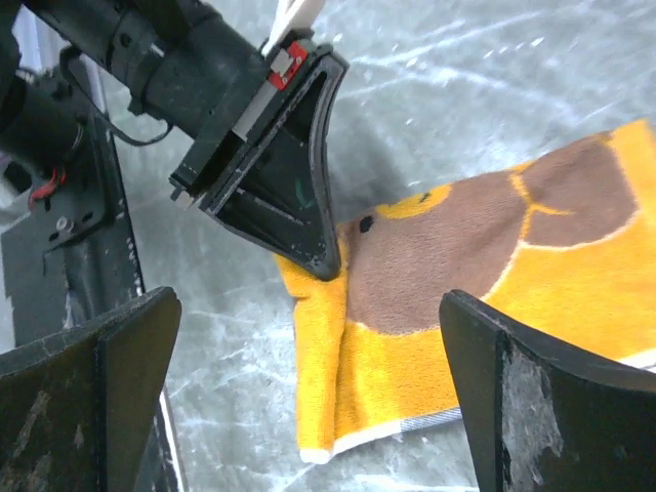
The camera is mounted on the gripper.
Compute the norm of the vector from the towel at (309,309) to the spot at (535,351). They're about 17.7 centimeters apart.
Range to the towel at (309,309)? It's roughly 25.6 centimeters from the lens.
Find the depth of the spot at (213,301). About 30.7 centimeters.
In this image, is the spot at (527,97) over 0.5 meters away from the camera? no
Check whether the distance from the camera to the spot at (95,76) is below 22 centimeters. no
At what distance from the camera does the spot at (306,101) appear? Estimated at 20.2 centimeters.
